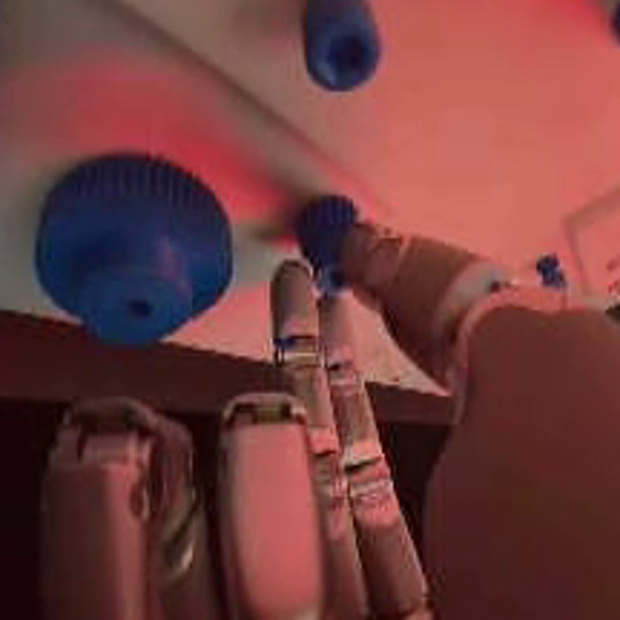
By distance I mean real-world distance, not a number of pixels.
The vector from the point at <575, 248> to the point at <185, 139> has a length of 17.9 cm.
The vector from the point at <368, 147> to the point at <503, 78> has a length of 3.8 cm.
The vector from the point at <113, 371> to the point at <294, 64> has a length of 16.8 cm.
The point at <113, 371> sits 19.8 cm from the camera.
